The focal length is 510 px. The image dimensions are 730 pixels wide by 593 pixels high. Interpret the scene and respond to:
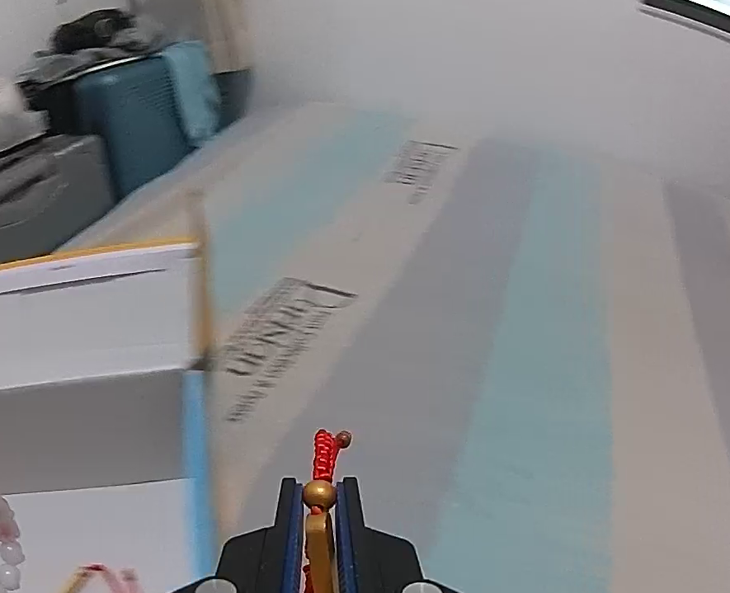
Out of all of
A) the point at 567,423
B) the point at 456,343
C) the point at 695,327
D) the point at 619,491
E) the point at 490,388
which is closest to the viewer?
the point at 619,491

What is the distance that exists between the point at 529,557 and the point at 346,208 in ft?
2.15

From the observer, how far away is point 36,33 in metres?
0.89

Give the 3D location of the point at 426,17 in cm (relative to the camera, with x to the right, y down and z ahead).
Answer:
(15.6, -66.9, 107.8)

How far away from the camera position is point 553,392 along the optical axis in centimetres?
50.5

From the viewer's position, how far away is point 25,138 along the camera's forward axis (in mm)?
765

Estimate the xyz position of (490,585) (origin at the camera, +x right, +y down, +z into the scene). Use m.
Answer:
(0.096, 0.205, 0.318)

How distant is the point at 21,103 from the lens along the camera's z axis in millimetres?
743

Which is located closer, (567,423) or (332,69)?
(567,423)

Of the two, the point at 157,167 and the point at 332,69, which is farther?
the point at 332,69

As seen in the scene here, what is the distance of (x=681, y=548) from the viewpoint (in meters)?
0.33

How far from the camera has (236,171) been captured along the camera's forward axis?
968 mm

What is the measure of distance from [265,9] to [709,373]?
4.101ft

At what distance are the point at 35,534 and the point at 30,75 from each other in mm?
944

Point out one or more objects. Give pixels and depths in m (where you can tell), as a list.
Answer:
- red cord bracelet (322,576)
- striped mattress (681,453): 0.432 m

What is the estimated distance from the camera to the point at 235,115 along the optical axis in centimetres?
132.3

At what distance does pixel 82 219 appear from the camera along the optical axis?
88.6 centimetres

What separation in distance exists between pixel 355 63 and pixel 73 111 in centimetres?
67.5
